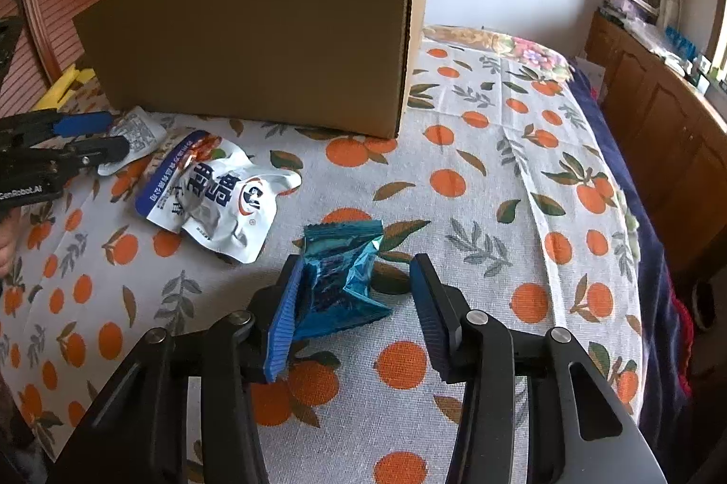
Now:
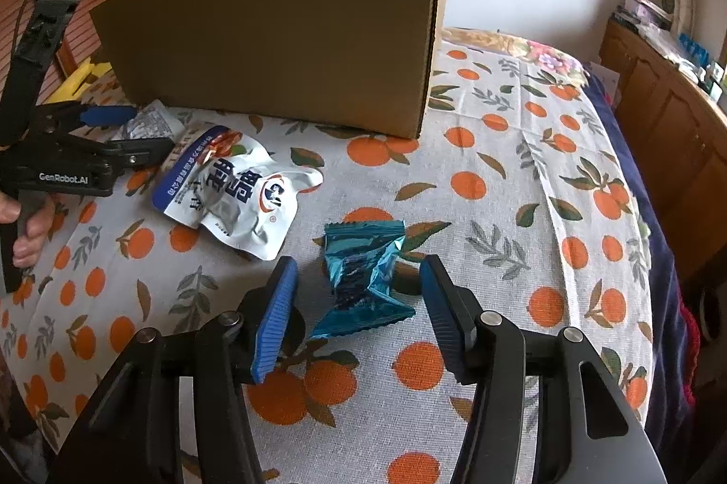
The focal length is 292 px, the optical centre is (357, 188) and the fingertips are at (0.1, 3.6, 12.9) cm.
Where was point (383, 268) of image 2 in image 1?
[360, 268]
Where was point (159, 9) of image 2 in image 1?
[141, 15]
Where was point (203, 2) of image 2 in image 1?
[184, 7]
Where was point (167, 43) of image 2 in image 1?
[148, 49]
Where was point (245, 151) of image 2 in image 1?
[225, 154]
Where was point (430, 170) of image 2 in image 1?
[409, 169]
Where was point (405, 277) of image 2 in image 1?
[387, 276]
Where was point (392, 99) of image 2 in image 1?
[370, 100]
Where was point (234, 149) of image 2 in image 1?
[214, 153]
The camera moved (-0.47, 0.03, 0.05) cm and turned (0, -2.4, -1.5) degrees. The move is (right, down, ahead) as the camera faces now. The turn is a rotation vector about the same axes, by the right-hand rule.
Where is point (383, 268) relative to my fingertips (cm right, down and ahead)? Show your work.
Match in image 1: (360, 268)
Lens distortion: small
Without the rotation = (360, 268) rotated by (0, 2.4, 1.5) degrees = (370, 268)
Disparity in x = 370 - 383 = -13 px
Pixels from centre = 370 - 357 = 13 px
Depth = (focal length · move right - pixels from centre · move ahead) / disparity = (292 · (-0.47) - 13 · 0.05) / (-13) = (-137.24 - 0.65) / (-13) = -137.89 / (-13) = 10.6 cm
Right of the camera = (x - centre x) · depth / focal length = (383 - 357) · 10.6 / 292 = 0.9 cm
Down from the camera = (y - centre y) · depth / focal length = (268 - 188) · 10.6 / 292 = 2.9 cm
Offset = (right, down, depth) - fingertips = (0.9, 2.9, 10.6) - (0.1, 3.6, 12.9) = (0.8, -0.7, -2.3) cm
Would closing now pinch that exact spot? maybe
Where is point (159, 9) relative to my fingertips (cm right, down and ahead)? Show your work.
Match in image 1: (141, 15)
Lens distortion: too large to triangulate
Depth by eye ≈ 13.8 cm
Right of the camera ≈ -13.7 cm
Down from the camera ≈ -12.4 cm
Offset = (right, down, depth) - fingertips = (-13.7, -12.4, 13.8) - (0.1, 3.6, 12.9) = (-13.8, -16.0, 0.9) cm
Would closing now pinch that exact spot? no
